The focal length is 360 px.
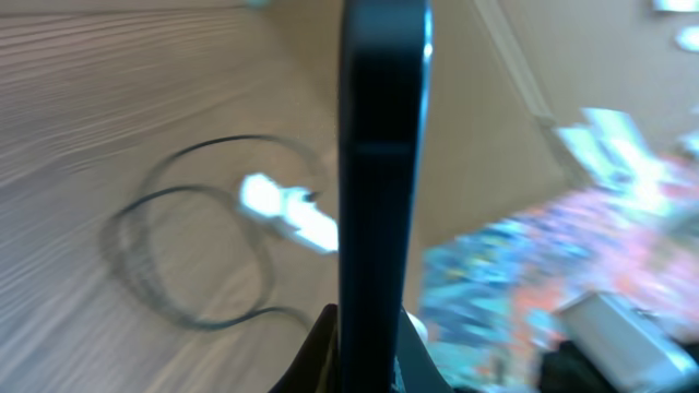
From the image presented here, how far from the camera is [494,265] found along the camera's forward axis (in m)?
1.084

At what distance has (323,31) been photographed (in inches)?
33.39

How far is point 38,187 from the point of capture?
33.0 centimetres

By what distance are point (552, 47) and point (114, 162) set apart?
33.48 inches

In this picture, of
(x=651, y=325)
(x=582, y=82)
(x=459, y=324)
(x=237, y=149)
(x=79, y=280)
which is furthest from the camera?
(x=459, y=324)

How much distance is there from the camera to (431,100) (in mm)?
875

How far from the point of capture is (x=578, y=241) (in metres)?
0.985

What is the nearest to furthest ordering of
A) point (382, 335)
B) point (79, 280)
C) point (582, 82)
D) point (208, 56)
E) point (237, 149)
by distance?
point (382, 335), point (79, 280), point (237, 149), point (208, 56), point (582, 82)

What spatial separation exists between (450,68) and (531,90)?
0.193m

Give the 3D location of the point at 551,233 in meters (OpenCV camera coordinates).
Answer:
(0.562, 0.101, 0.991)

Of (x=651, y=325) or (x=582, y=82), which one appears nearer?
(x=651, y=325)

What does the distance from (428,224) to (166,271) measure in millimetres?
785

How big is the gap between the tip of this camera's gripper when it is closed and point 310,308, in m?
0.489

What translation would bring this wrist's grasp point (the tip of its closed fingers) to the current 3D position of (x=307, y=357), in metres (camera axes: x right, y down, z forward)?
(-0.007, -0.004, -0.031)

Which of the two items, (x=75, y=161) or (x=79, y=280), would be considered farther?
(x=75, y=161)

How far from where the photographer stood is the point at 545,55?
2.556ft

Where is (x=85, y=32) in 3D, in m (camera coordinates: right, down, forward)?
(-0.334, -0.208, 0.443)

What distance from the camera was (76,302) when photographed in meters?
0.315

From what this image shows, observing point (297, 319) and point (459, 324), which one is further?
point (459, 324)

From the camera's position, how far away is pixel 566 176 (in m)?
0.899

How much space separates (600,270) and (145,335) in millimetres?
1138

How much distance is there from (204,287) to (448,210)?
2.448ft

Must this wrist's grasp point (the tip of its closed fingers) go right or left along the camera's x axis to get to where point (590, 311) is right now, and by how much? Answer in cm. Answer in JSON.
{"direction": "right", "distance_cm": 10.1}

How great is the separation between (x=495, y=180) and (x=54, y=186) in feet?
2.963

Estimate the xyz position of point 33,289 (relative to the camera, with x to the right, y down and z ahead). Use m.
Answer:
(-0.267, 0.078, 0.296)

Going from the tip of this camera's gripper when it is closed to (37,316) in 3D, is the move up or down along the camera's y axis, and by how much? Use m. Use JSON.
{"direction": "down", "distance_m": 0.065}

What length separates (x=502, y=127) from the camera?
0.872m
